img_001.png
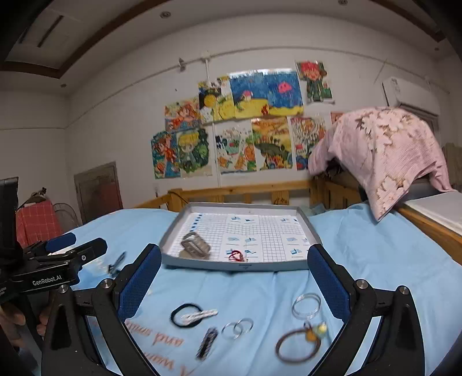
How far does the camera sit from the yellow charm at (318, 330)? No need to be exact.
Roughly 149 mm.
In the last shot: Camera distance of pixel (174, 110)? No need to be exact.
Roughly 1265 mm.
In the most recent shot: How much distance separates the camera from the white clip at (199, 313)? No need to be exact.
Roughly 225 mm.
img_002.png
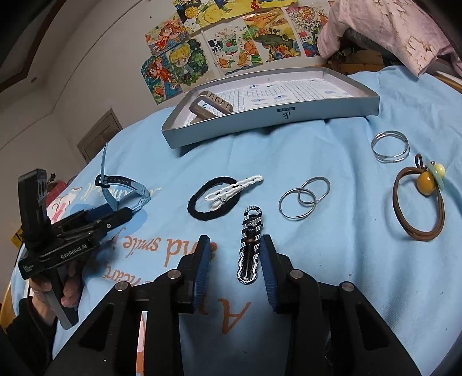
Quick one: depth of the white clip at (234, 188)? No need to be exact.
Roughly 158 mm.
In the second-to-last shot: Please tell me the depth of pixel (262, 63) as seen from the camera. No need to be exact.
Roughly 1087 mm.
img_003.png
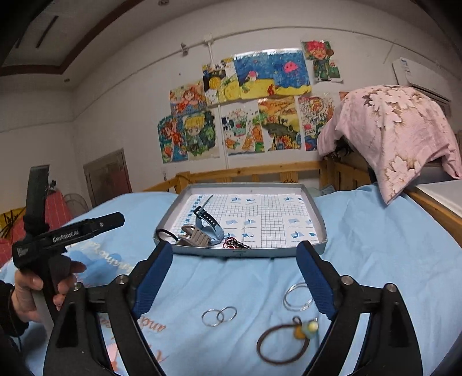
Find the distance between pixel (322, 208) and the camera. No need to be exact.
Roughly 405 mm.
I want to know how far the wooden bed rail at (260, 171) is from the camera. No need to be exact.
Roughly 1173 mm.
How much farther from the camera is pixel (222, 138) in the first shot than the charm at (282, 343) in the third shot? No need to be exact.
1101 mm.
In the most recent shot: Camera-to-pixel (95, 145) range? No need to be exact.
Roughly 1592 mm.
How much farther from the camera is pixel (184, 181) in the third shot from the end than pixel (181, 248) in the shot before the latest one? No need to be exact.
1209 mm.
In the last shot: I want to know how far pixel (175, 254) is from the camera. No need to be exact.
Roughly 334 mm.
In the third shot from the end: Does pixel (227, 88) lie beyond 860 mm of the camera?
Yes.
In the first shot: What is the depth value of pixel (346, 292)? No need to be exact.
Roughly 55 mm.
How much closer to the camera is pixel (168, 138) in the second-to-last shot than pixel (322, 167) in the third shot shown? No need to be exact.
802 mm.
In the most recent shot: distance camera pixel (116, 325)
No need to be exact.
Roughly 39 mm.
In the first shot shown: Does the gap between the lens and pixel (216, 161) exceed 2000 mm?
No.
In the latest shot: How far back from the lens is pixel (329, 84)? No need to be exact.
Roughly 933 mm.
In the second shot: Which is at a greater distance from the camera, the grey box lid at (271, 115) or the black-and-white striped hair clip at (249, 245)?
The grey box lid.
